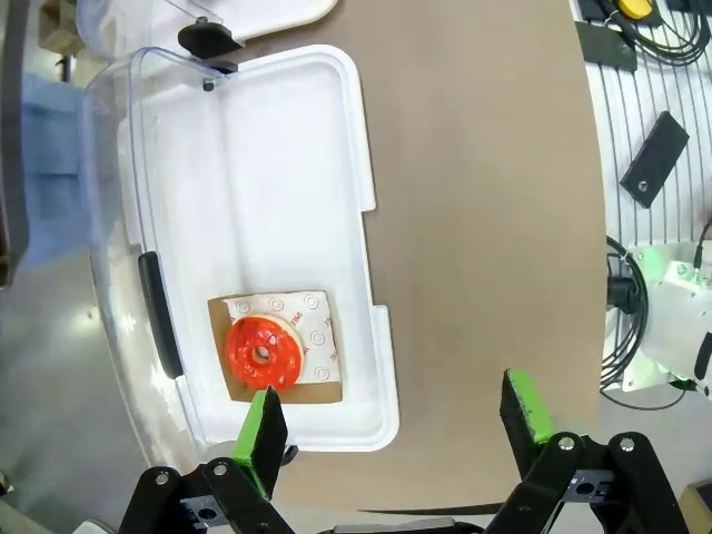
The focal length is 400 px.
Going straight from the red donut located at 264,352 to the spot at pixel 91,17 covers 41 centimetres.
In this photo, of the spot at pixel 91,17 and the red donut located at 264,352, the more distant one is the red donut located at 264,352.
Of the spot at pixel 594,152 and the spot at pixel 659,228, the one nearer the lens is the spot at pixel 594,152.
The 3D distance between the spot at pixel 471,274 and the spot at pixel 179,139 comes to 37 centimetres.
distance from the spot at pixel 659,228 to the spot at pixel 594,152 is roughly 25 centimetres
The depth of the spot at pixel 179,139 is 44 centimetres.
Of the spot at pixel 673,221 and the spot at pixel 471,274, the more remote from the camera is the spot at pixel 673,221.
